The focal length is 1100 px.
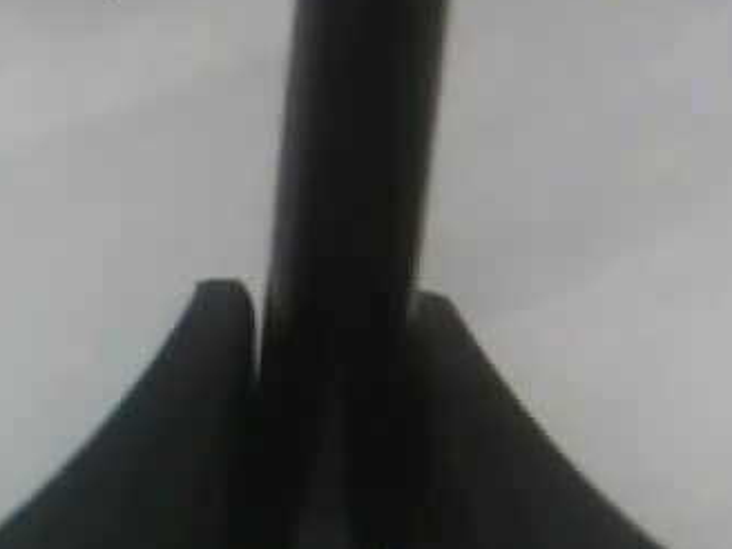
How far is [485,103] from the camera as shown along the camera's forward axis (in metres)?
0.17

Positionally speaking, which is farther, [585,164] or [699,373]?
[699,373]

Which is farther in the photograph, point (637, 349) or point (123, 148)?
point (637, 349)

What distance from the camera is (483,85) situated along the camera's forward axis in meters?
0.17

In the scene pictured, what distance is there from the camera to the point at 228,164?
165mm

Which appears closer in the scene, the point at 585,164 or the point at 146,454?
the point at 146,454

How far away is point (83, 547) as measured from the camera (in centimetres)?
7.3

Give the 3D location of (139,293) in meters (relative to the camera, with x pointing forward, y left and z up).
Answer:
(0.180, 0.037, -0.003)

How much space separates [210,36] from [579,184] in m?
0.08

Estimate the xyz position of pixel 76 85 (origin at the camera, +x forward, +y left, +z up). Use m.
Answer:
(0.145, 0.039, 0.025)

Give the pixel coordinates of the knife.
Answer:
(358, 76)

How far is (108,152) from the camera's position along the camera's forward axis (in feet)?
0.51

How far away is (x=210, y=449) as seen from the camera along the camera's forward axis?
0.288 feet

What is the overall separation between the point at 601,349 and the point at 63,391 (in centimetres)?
11.5

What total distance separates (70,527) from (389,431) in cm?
4.0

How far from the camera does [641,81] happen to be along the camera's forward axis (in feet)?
0.60

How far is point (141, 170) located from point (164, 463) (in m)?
0.08

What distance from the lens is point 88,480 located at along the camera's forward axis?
81 mm
